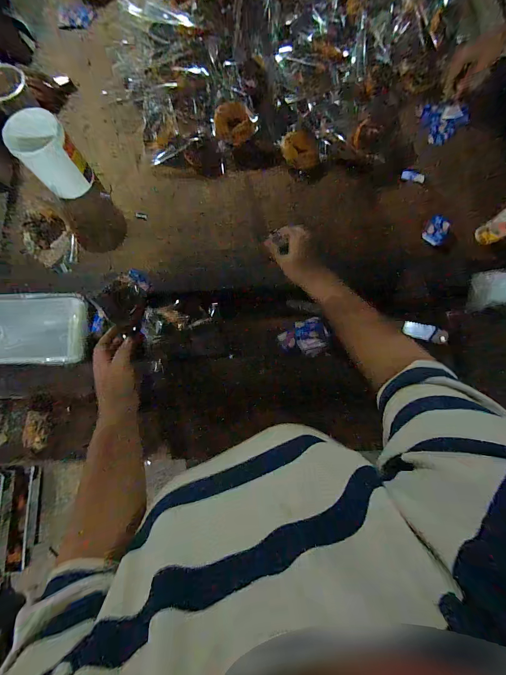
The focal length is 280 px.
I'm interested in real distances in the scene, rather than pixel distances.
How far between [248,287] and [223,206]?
0.22 meters

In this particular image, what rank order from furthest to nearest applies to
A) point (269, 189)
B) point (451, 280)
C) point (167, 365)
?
point (269, 189)
point (451, 280)
point (167, 365)

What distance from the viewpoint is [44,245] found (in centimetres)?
64.1

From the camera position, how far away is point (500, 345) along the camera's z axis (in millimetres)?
529

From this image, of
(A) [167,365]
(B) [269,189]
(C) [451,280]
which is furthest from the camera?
(B) [269,189]

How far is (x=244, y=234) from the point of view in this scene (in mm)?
658

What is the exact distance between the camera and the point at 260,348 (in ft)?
1.93

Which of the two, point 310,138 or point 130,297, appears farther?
point 310,138

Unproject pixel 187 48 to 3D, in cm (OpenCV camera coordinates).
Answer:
(-16.3, -71.7, 70.4)

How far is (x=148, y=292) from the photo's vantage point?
22.01 inches

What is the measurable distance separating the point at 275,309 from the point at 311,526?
1.439ft

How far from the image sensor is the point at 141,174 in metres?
0.70

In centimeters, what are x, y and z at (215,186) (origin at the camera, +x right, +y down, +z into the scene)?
(-9.1, -36.6, 69.0)

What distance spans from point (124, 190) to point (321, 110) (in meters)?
0.50

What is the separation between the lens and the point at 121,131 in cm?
74.0

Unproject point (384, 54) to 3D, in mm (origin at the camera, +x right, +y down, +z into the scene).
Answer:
(335, -719, 721)

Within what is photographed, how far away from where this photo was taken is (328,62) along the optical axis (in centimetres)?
71.8

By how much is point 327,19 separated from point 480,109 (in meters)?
0.47

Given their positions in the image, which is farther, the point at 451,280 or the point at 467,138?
the point at 467,138

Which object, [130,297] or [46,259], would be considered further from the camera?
[46,259]

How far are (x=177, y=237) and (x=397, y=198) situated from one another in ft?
1.78

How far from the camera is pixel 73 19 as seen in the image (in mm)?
808

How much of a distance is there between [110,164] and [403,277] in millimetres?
769
